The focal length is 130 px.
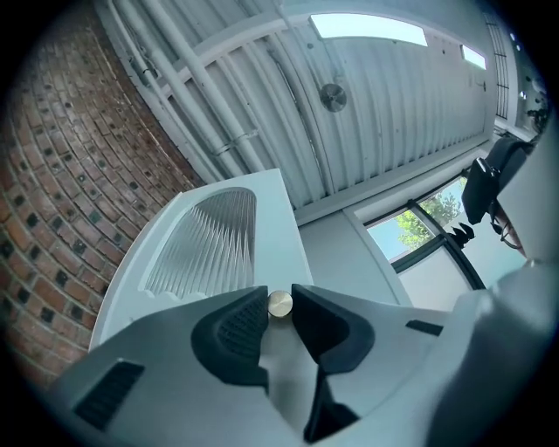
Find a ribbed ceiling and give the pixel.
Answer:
[261, 87]

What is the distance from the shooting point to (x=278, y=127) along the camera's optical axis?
1175 millimetres

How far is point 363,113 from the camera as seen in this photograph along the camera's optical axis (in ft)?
3.460

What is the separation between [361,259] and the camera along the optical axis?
1.121 m

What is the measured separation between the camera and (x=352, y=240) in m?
1.295

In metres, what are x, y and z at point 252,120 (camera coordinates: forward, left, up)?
(1.098, 0.263, 0.984)

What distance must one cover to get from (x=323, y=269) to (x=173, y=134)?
1.818m

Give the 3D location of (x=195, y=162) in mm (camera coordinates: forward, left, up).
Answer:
(953, 716, 494)

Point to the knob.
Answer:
(280,303)

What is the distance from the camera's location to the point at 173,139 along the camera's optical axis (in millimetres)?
794

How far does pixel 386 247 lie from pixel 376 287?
0.670 meters

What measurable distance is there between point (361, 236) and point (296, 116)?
141.1cm

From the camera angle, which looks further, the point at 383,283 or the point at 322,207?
the point at 322,207

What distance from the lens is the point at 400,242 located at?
4.119 feet

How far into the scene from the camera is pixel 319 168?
59.05 inches

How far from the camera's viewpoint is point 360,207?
148.4 cm

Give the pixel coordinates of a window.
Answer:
(419, 228)

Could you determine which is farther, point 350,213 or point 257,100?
point 350,213

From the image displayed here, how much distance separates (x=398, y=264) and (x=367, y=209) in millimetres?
753

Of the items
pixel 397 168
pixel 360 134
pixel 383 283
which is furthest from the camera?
pixel 397 168
